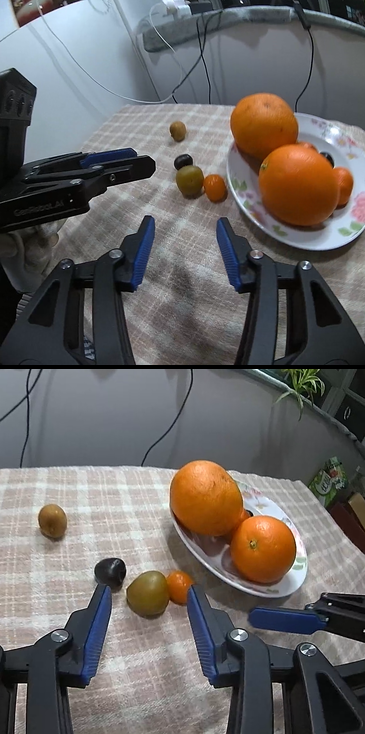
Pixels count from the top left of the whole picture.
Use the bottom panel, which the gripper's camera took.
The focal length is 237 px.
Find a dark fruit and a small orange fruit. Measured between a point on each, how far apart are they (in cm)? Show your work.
Dark fruit: at (110, 570), depth: about 17.9 cm
Small orange fruit: at (179, 586), depth: about 18.7 cm
Gap across the image: about 5.6 cm
Depth gap = 18.7 - 17.9 = 0.8 cm
Straight-line distance = sqrt(gap across the image^2 + depth gap^2) = sqrt(5.6^2 + 0.8^2) = 5.7 cm
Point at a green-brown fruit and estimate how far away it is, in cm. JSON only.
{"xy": [147, 593], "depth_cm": 16.8}
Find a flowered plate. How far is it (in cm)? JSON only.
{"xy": [289, 587], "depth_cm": 20.1}
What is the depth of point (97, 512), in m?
0.243
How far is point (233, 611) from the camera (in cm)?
20.2
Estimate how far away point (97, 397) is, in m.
0.367
